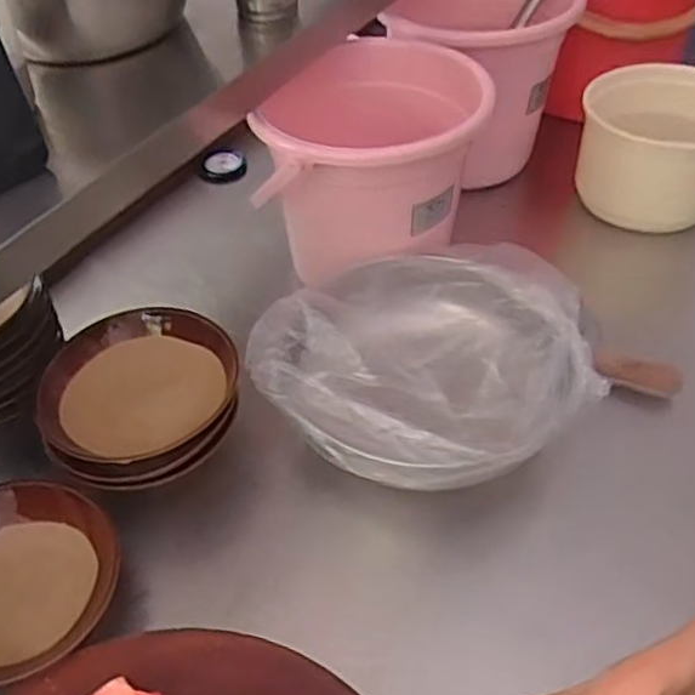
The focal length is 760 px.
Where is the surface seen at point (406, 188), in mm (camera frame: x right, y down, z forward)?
(58, -158, 774)

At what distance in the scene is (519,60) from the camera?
0.944 m

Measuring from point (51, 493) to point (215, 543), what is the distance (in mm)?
154

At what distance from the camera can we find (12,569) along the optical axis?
64.9 cm

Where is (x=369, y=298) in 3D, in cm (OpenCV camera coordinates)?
(2.3, -5.2, 83.5)

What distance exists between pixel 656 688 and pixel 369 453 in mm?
296

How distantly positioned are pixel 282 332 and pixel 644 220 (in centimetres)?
56.5

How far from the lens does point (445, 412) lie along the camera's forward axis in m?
0.751

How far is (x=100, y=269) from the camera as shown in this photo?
3.259ft

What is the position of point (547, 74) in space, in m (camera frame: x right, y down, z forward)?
(0.248, -0.338, 0.984)

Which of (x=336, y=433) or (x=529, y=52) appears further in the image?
(x=529, y=52)

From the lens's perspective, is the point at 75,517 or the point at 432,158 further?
the point at 432,158

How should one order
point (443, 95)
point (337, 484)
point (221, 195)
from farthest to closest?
point (221, 195)
point (443, 95)
point (337, 484)

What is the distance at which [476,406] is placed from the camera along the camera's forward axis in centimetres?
74.8

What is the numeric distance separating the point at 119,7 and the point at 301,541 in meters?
0.507

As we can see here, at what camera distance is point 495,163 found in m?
1.081

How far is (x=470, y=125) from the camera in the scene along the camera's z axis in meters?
0.758

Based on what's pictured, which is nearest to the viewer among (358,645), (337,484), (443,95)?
(358,645)

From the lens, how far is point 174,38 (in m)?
0.780

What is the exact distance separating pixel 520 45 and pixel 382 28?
0.164 m

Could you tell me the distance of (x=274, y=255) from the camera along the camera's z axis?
1026 millimetres

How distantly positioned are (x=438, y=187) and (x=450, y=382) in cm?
20.2

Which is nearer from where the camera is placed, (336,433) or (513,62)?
(336,433)
